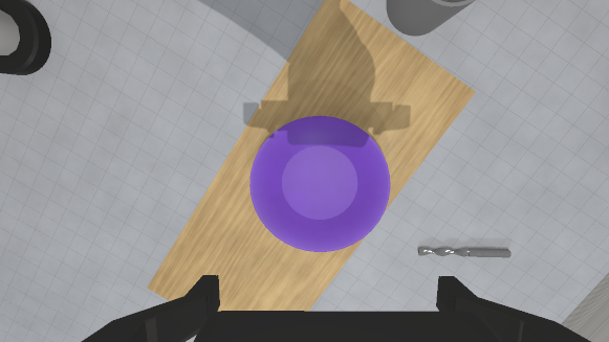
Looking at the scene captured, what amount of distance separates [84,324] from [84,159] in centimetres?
24.5

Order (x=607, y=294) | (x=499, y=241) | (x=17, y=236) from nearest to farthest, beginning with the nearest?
(x=499, y=241) → (x=17, y=236) → (x=607, y=294)

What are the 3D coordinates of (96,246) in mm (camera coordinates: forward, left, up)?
(444, 283, -103)

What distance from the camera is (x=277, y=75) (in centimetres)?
38.6

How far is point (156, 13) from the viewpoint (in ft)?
1.249

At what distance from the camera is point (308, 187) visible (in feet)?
1.331

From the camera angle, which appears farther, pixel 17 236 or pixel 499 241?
pixel 17 236

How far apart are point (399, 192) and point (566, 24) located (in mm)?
261

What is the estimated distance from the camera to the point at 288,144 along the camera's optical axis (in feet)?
1.278

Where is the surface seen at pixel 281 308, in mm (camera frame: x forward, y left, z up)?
(445, 32, -190)

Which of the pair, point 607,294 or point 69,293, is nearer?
point 69,293

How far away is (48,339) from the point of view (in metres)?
0.479

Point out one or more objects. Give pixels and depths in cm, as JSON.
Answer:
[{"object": "plate", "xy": [320, 183], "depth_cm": 40.4}]

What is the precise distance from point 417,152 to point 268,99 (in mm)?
192

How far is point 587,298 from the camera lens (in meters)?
0.544

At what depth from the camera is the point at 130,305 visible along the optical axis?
18.09 inches

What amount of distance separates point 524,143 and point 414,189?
0.458ft

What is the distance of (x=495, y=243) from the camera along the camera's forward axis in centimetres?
41.0
